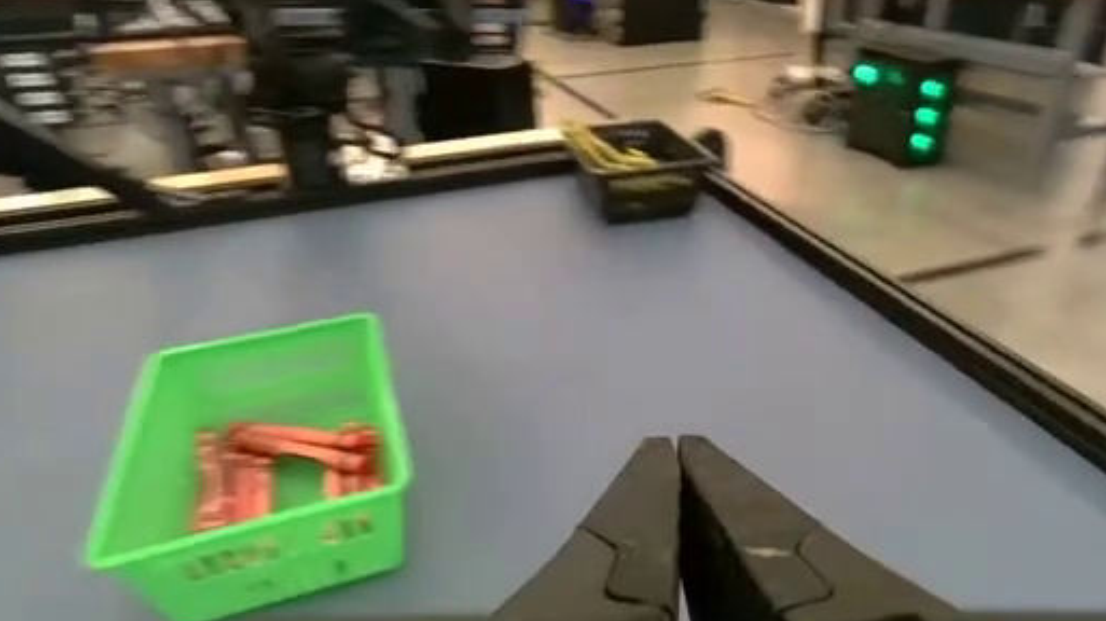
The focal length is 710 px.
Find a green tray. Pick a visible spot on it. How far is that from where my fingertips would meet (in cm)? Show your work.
Where the fingertips would meet: pixel (674, 480), depth ≈ 10.9 cm
Green tray: pixel (302, 374), depth ≈ 37.9 cm
Forward = object depth − fingertip depth = 37.9 − 10.9 = 27.0 cm
Right of the fingertips ≈ -17.4 cm
Down from the fingertips ≈ -1.1 cm
Straight-line distance = √(forward² + right² + down²) = √(27.0² + (-17.4)² + (-1.1)²) = 32.1 cm
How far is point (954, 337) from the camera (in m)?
0.437
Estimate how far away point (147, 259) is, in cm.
58.9
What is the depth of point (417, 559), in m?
0.314
